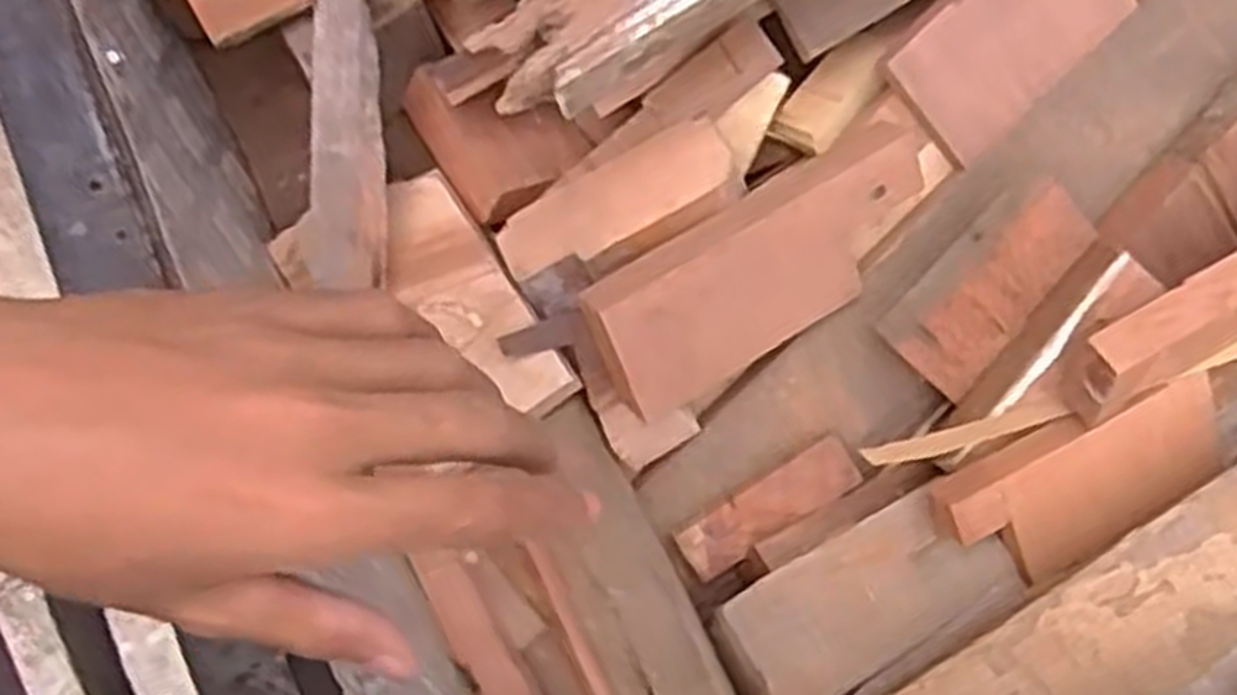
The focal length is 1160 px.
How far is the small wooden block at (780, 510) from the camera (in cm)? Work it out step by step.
Opposite edges: (686, 562), (852, 455)
Physical size ≈ 11.5 cm
Apparent size = √((852 − 686)² + (562 − 455)²) = 197 px
Depth = focal length × physical size / apparent size = 1160 × 11.5 / 197 = 67.7 cm
